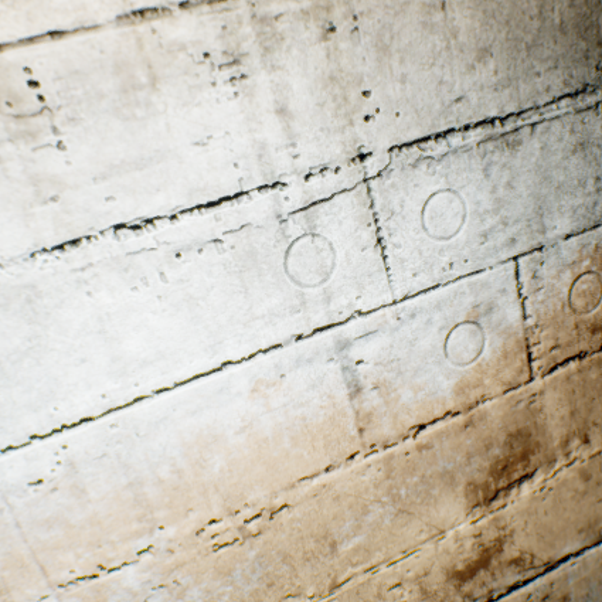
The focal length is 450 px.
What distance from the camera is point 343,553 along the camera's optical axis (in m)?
1.19

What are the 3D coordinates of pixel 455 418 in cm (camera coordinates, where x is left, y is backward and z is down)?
(-39, -118, 29)

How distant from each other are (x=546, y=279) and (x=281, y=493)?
0.82 m

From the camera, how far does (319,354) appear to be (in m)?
1.02

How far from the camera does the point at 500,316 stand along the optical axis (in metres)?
1.13

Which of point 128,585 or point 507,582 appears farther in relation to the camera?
point 507,582

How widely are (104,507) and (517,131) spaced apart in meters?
1.21

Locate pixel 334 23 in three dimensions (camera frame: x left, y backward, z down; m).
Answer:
(-0.06, -0.82, -0.53)

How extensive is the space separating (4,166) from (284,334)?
1.97ft

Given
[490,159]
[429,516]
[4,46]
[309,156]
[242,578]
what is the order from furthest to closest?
[429,516] > [242,578] > [490,159] > [309,156] > [4,46]

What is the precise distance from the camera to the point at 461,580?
52.6 inches

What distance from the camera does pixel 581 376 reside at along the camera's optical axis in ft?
4.15

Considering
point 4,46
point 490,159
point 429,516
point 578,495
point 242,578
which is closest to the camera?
point 4,46

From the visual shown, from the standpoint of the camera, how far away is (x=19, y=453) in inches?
35.0

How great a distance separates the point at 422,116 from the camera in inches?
36.7

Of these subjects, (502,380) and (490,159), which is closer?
(490,159)

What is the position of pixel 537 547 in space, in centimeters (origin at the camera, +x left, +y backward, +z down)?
(-68, -139, 70)

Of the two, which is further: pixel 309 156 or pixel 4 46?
pixel 309 156

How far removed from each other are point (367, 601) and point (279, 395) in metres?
0.65

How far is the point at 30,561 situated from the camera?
37.7 inches

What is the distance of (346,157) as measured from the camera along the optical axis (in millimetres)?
909

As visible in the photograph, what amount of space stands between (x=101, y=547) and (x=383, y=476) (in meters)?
0.64

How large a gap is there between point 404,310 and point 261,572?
699 mm
